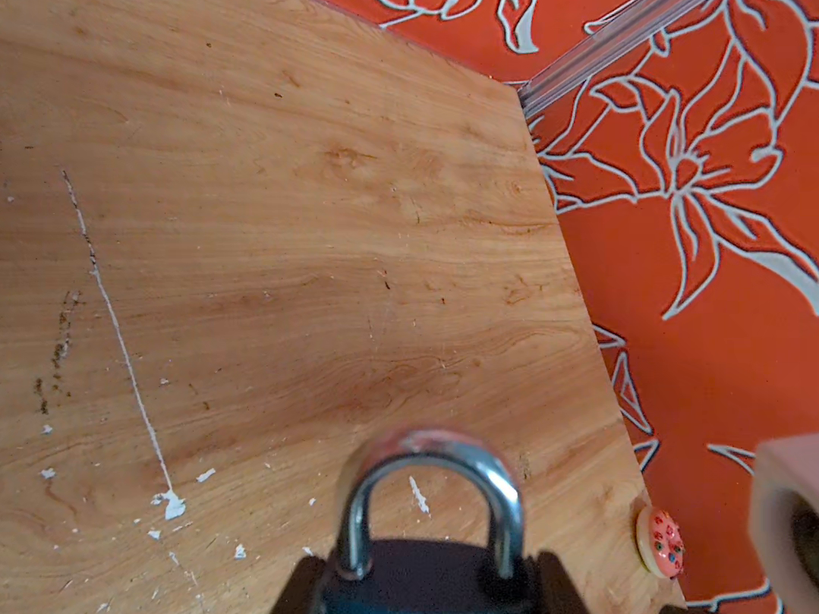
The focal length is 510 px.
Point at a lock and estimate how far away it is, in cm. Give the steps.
Position in the image: (429, 606)
Edges: (324, 594), (531, 594)
Apparent size = 531 - 324 = 207 px
True size ≈ 3.5 cm
Depth = focal length * true size / apparent size = 510 * 3.5 / 207 = 8.6 cm
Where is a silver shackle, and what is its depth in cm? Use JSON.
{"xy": [419, 445], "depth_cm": 8.2}
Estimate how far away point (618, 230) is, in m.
0.72
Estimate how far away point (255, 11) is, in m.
0.41
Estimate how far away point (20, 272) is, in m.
0.25
